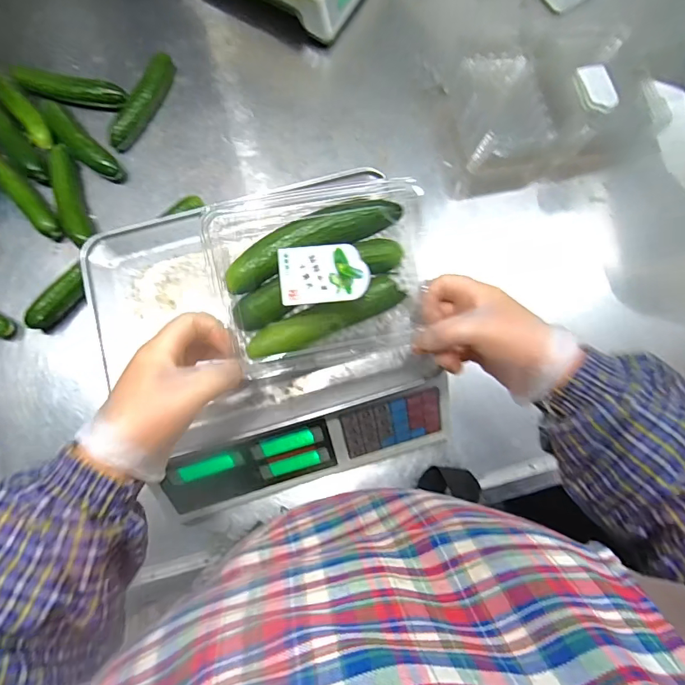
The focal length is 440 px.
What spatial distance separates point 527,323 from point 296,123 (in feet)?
1.534

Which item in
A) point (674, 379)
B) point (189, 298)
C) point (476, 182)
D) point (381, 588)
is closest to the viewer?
point (381, 588)

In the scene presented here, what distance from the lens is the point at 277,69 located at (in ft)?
2.126

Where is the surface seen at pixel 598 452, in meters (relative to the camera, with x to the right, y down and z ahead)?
(0.184, 0.079, 0.316)

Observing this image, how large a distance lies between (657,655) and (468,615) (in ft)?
0.238

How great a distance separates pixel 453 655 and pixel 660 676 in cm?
7.5

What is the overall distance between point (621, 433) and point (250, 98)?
0.625 meters

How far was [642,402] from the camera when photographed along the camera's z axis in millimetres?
300

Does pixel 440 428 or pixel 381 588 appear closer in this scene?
pixel 381 588

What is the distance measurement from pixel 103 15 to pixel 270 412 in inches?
26.84

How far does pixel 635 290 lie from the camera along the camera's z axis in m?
0.861

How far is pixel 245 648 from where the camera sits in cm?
18.9

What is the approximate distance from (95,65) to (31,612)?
699 millimetres

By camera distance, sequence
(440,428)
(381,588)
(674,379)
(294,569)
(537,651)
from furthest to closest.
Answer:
1. (440,428)
2. (674,379)
3. (294,569)
4. (381,588)
5. (537,651)

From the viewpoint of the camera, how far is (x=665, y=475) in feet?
0.950

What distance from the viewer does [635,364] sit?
0.997ft

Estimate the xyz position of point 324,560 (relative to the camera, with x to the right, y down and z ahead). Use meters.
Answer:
(-0.010, 0.121, 0.244)

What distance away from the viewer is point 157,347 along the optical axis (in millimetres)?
318

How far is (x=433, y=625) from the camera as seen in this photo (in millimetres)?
195

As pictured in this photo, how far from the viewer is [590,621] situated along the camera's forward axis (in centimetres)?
18.4

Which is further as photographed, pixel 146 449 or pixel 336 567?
pixel 146 449

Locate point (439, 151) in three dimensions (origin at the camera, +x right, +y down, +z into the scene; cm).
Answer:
(13.8, -27.3, 62.9)

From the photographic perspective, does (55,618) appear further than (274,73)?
No
